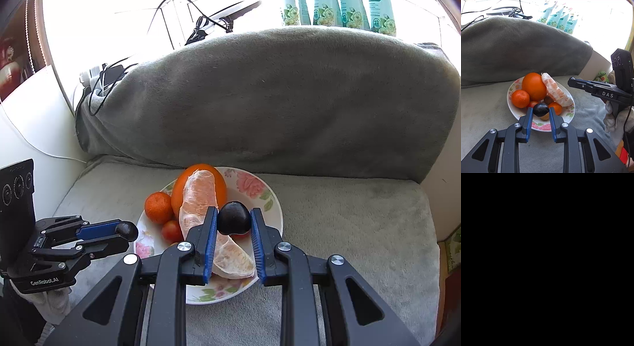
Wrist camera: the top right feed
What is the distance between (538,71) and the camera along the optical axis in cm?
30.1

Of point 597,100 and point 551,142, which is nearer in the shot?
point 551,142

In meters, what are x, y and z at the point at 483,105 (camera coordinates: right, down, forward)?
(-0.158, 0.048, 0.152)

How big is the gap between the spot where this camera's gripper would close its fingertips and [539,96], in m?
0.064

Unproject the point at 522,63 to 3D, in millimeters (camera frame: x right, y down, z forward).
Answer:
(-76, -70, 236)

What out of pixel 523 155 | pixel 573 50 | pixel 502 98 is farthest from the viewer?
pixel 573 50

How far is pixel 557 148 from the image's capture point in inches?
5.54

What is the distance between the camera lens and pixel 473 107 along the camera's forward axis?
0.443ft

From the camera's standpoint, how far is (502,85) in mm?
223

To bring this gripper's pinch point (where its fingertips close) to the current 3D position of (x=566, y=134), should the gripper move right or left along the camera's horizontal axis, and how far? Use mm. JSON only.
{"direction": "right", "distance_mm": 29}

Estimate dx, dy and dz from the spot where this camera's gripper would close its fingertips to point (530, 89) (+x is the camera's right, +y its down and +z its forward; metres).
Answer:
(-0.029, -0.031, 0.054)

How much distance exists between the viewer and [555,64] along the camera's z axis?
1.033 ft

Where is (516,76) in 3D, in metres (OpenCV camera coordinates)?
(-0.103, -0.033, 0.255)

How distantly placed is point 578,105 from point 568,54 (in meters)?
0.202

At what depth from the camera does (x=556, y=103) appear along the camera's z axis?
193 millimetres

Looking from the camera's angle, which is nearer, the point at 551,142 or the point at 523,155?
the point at 523,155

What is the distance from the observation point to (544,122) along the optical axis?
17.1 cm

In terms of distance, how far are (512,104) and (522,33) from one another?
17.2 centimetres

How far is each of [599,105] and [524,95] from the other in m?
0.325

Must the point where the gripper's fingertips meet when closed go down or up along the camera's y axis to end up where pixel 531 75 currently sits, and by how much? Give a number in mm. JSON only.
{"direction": "up", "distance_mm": 66}

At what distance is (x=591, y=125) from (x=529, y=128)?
0.224m

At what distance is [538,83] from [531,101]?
45mm

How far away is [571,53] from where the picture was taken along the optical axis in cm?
30.8

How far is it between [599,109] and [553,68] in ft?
0.845

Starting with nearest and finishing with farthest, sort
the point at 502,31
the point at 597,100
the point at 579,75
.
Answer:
1. the point at 502,31
2. the point at 597,100
3. the point at 579,75

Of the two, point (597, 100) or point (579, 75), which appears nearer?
point (597, 100)

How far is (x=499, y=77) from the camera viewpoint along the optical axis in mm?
217
